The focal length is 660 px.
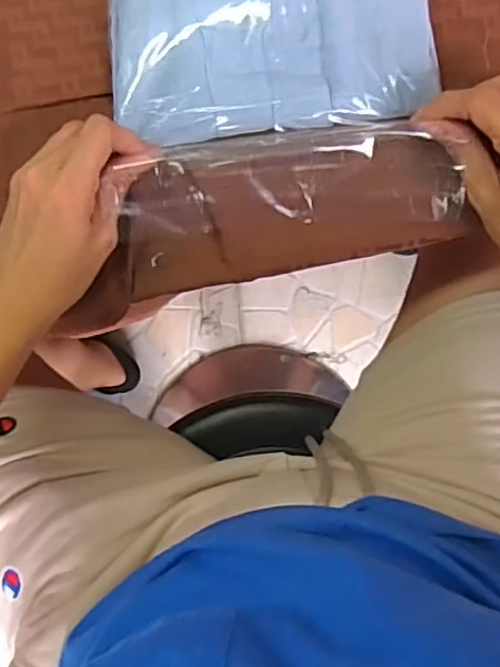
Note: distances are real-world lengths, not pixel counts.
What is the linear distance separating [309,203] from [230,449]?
27.4cm

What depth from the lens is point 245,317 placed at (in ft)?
3.54

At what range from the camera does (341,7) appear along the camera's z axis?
0.41m

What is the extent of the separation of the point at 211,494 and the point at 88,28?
0.34 m

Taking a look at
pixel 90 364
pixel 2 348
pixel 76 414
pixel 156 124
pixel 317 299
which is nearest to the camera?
pixel 2 348

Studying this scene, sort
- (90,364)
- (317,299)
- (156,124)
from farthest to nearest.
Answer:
(317,299), (90,364), (156,124)

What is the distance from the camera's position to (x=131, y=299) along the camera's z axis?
0.44 m

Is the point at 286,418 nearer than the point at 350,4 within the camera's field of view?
No

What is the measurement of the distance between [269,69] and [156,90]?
0.07 m

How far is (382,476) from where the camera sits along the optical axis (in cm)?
48.3

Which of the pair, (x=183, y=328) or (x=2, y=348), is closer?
(x=2, y=348)

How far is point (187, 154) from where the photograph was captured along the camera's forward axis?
0.43m

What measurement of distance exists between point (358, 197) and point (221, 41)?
0.437ft

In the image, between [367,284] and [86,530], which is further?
[367,284]

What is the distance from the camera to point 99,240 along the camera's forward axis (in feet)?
1.29

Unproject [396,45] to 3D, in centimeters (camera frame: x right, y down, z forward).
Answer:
(9.5, -18.6, 41.2)

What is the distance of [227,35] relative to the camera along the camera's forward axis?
15.92 inches

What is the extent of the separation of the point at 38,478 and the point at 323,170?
0.32 meters

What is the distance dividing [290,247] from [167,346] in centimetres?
66.4

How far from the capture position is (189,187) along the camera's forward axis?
0.43 m

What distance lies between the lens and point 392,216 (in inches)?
16.94

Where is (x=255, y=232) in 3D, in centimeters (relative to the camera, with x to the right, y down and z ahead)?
(0.3, -6.8, 43.2)

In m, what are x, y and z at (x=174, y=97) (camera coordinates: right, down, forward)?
(-0.049, -0.154, 0.415)
